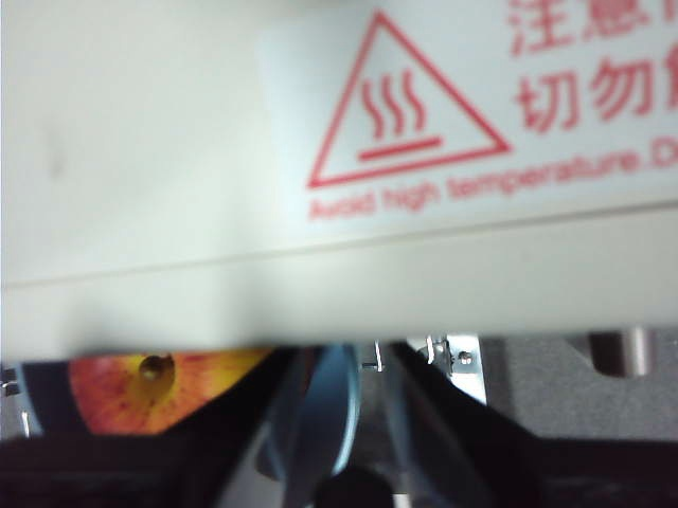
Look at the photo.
Of the pair the spot at pixel (290, 350) and the spot at pixel (241, 258), the one farther out is the spot at pixel (290, 350).
Measured point to point, the spot at pixel (547, 118) and the spot at pixel (513, 272) are 1.5 cm apart.
Looking at the spot at pixel (338, 459) and the spot at pixel (547, 118), what sits nearer the lens is the spot at pixel (547, 118).
The estimated depth of the spot at pixel (177, 358) from the camera is 13.2 cm.
The z-distance from the camera to the spot at pixel (513, 272) is 4.9 cm.
The camera's distance to the spot at pixel (435, 101) comes out to 4.8 cm.
The vector from the spot at pixel (338, 459) to the spot at pixel (177, 358) has a length of 5.4 cm.
distance from the spot at pixel (241, 258) to the spot at pixel (290, 350) is roughly 6.1 cm
